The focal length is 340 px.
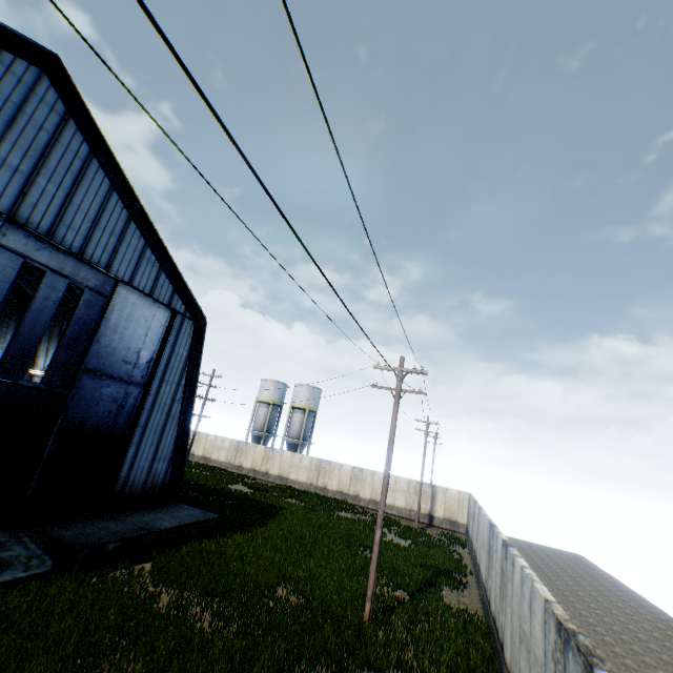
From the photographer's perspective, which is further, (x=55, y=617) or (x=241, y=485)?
(x=241, y=485)

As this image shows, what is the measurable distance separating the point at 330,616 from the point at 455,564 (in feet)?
41.5

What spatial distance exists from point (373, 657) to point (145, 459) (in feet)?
47.8

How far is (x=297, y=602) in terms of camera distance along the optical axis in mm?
11938

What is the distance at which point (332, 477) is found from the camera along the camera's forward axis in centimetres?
3694

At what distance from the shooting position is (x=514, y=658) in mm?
8688

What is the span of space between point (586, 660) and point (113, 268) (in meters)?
19.4

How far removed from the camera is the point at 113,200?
1551cm

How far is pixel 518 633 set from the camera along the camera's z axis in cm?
848

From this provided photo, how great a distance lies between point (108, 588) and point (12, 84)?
17.5m

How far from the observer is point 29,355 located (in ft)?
42.2

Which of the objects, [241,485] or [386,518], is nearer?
[386,518]

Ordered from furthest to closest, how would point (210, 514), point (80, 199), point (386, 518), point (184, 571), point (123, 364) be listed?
point (386, 518), point (210, 514), point (123, 364), point (80, 199), point (184, 571)

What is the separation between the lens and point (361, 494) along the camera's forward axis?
116 feet

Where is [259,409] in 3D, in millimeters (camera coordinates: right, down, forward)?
(-11355, 10737, 49438)

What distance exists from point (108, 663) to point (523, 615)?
10.0 m

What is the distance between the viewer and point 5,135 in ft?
38.7

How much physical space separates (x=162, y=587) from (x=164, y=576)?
94cm

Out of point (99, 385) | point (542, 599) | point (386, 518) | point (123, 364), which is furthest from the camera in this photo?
point (386, 518)

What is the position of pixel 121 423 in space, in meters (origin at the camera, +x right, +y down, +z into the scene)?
(-10.73, 4.33, 16.80)

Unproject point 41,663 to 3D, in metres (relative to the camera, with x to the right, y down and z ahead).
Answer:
(-6.36, 7.03, 7.25)

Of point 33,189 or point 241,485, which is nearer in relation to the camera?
point 33,189

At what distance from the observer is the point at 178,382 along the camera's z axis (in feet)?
65.7
